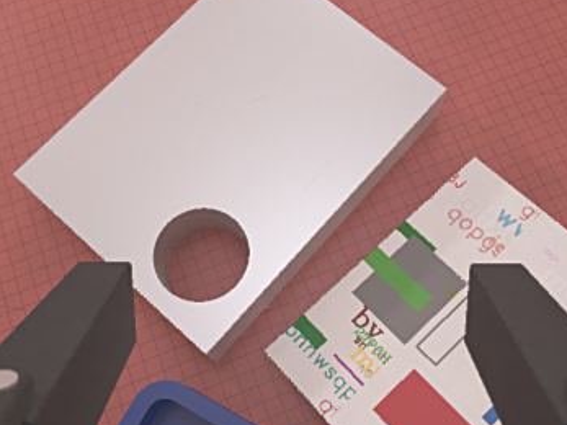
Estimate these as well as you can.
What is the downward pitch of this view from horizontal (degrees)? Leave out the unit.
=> 72
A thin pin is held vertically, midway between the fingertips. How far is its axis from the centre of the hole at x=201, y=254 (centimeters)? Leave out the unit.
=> 8.7
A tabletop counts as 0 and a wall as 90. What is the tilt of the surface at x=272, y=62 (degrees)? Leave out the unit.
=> 0
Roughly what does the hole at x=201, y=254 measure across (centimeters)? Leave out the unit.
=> 4.9
